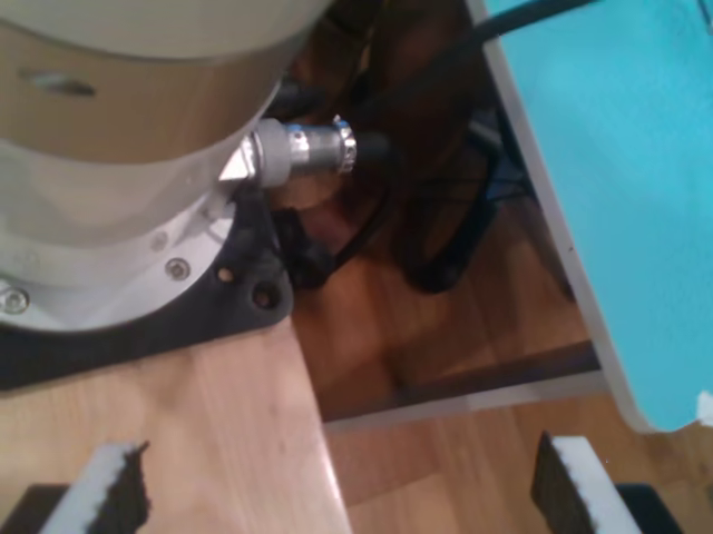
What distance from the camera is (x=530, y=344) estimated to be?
4.105 ft

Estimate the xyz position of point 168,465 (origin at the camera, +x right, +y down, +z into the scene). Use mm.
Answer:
(-69, 70, 248)

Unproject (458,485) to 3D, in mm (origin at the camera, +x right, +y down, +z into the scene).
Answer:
(163, 346, 1105)

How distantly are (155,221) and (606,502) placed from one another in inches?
4.32

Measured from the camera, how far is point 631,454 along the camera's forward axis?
1290 millimetres

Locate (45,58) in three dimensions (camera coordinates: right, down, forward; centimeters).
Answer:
(-4.3, -2.9, 9.4)

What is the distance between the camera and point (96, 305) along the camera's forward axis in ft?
0.699

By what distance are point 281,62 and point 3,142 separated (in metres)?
0.049

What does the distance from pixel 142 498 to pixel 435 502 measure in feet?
3.331

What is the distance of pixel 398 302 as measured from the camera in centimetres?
114.1

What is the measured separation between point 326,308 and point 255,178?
0.843 m

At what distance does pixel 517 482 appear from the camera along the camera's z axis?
3.804 ft

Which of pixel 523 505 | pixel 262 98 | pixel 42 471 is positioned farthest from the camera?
pixel 523 505

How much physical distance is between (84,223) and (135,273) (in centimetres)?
4.7

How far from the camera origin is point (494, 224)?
127.3 centimetres

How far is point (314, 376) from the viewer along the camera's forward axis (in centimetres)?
104.0

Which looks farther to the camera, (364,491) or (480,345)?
(480,345)

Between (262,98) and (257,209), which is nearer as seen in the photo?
(262,98)

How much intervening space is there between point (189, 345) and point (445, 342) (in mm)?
936

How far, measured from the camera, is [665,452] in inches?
52.40

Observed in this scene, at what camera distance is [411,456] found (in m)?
1.078

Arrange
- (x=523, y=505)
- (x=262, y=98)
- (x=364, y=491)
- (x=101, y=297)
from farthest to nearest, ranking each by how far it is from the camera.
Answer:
(x=523, y=505)
(x=364, y=491)
(x=101, y=297)
(x=262, y=98)

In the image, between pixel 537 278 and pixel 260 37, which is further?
pixel 537 278
